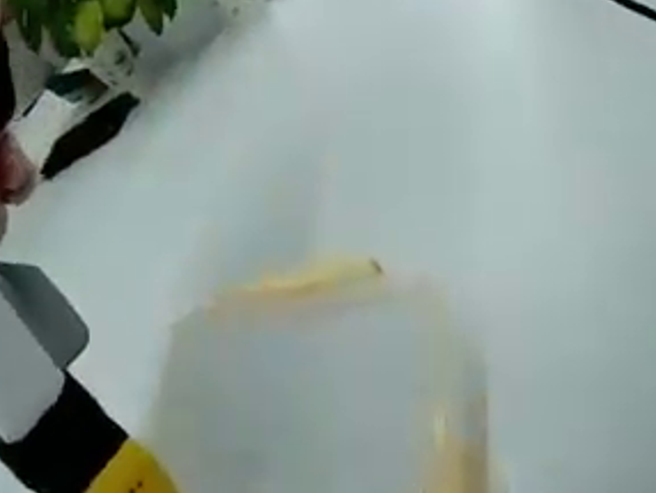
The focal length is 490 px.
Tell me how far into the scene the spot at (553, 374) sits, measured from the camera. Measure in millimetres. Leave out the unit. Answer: 174
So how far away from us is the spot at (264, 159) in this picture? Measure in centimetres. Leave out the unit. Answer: 34.6
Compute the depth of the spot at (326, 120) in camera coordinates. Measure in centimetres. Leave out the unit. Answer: 34.3
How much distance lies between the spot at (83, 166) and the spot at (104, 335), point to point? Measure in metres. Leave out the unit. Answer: 0.301
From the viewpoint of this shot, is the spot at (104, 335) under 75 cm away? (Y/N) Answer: Y.
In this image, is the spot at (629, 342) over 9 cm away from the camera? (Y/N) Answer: Y.
